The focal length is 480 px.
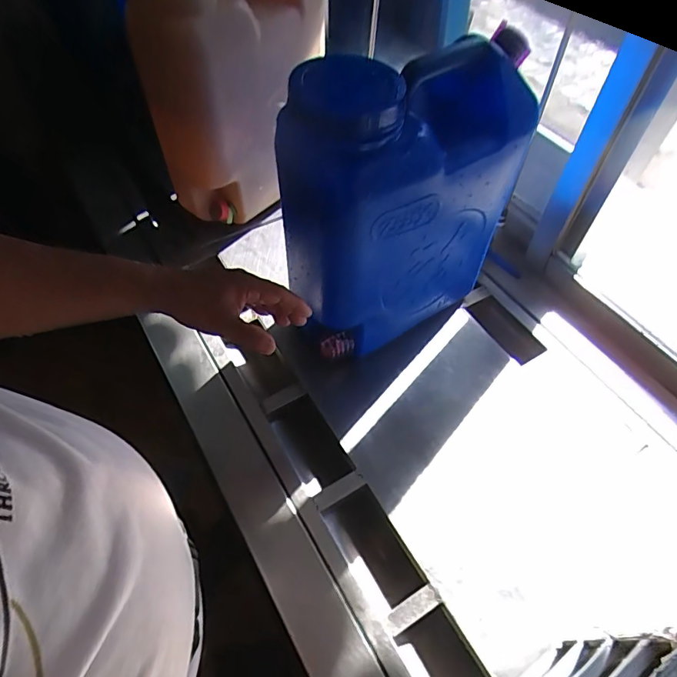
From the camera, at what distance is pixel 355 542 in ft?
2.272

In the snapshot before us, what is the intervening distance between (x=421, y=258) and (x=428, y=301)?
0.131m

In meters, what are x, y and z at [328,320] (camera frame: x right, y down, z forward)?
(-0.016, -0.028, 0.729)

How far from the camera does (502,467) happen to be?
2.658ft

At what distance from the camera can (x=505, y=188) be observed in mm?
690

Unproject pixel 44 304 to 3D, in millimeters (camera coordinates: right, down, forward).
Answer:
(-254, -30, 411)

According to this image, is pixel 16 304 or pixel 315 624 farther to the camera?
pixel 315 624

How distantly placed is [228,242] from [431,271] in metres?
0.486

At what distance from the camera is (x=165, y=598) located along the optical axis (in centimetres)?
30.3

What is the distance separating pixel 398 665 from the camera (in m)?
0.568

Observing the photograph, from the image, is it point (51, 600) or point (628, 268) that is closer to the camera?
point (51, 600)

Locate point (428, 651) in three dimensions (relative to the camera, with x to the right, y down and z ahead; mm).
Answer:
(121, 423, 642)

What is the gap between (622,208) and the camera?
1.033 metres

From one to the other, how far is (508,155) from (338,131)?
25.7 centimetres

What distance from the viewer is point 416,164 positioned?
1.743ft

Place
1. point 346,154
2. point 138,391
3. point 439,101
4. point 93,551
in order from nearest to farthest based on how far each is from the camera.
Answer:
point 93,551
point 346,154
point 439,101
point 138,391

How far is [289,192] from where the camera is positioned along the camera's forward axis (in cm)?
60.1

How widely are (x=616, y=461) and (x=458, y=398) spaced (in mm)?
270

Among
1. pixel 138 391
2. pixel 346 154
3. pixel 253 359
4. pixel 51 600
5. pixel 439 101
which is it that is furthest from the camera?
pixel 253 359

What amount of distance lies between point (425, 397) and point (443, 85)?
1.468ft

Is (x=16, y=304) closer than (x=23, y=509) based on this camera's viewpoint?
No

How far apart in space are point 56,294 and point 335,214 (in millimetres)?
318

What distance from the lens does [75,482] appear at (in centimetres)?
28.1
